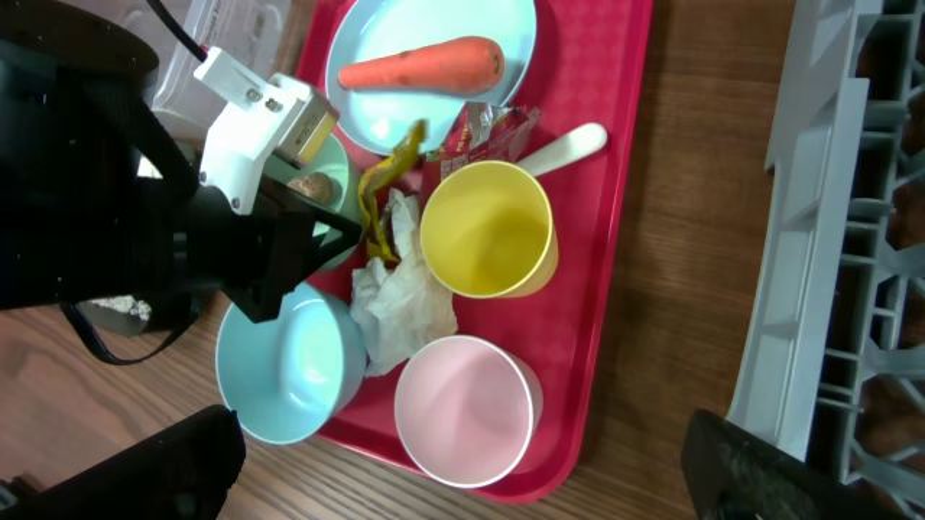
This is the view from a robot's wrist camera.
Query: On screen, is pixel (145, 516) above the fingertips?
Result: Nope.
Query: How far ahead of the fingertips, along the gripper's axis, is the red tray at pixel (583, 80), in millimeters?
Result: ~293 mm.
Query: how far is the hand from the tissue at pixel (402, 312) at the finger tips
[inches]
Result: ~8.5 in.
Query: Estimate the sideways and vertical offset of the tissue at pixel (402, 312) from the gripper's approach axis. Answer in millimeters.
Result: Left by 37 mm, down by 88 mm.
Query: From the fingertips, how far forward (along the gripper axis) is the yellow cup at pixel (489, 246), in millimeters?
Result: ~229 mm.
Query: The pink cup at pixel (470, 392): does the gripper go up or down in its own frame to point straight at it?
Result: Down.
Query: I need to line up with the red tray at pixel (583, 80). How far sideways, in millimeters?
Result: Right by 89 mm.
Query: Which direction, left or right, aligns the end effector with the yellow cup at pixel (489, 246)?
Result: Right.
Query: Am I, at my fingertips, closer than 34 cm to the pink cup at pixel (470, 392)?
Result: Yep.
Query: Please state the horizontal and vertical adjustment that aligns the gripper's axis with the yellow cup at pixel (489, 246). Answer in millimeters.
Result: Right by 20 mm, down by 56 mm.
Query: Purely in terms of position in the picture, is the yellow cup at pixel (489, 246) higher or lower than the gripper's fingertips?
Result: Higher.
